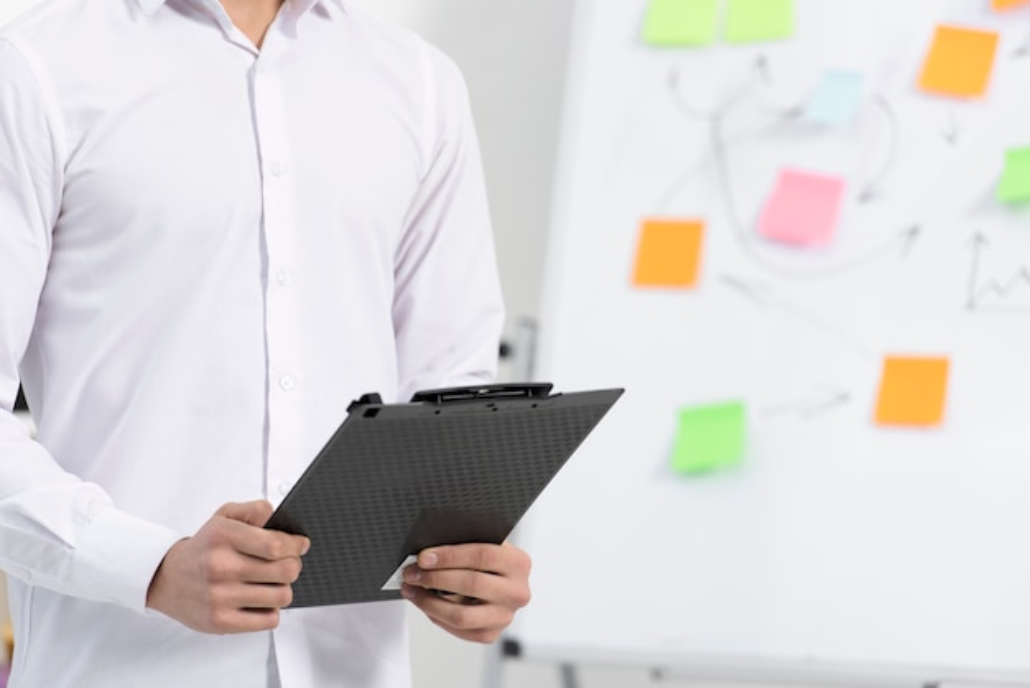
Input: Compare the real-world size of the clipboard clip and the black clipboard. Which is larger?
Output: The black clipboard is physically larger.
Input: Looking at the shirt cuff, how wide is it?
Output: Around 0.07 m across.
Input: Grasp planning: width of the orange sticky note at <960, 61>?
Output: The orange sticky note at <960, 61>: about 0.09 m.
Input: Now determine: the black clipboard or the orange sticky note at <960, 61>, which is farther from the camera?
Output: the orange sticky note
